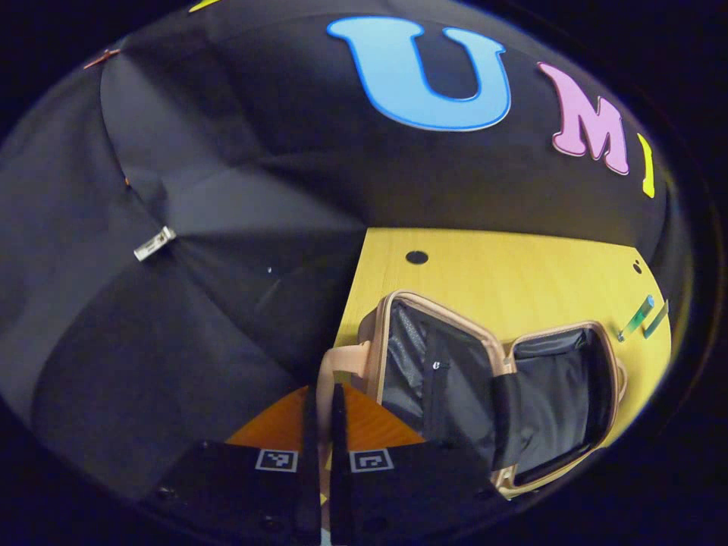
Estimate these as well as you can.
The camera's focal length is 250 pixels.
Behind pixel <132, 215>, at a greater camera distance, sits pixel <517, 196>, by 19.5 cm.
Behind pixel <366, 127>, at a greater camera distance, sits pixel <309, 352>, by 29.9 cm.
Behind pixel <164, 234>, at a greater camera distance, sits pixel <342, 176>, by 17.1 cm.
